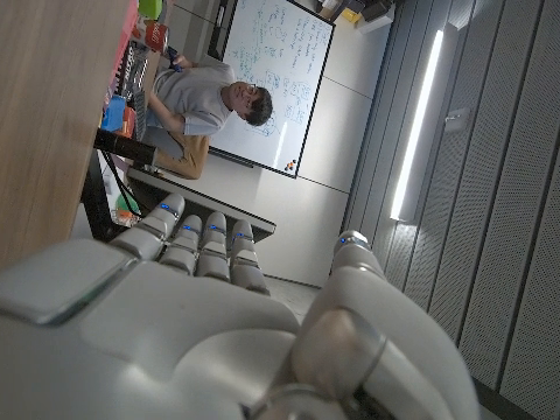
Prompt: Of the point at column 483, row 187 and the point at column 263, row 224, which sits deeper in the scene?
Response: The point at column 483, row 187

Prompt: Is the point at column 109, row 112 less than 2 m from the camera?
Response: Yes

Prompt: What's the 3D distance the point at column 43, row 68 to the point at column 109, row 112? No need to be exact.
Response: 0.5 m

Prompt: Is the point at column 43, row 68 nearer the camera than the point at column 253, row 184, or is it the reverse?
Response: The point at column 43, row 68

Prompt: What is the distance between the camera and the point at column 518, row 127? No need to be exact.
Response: 1.3 m

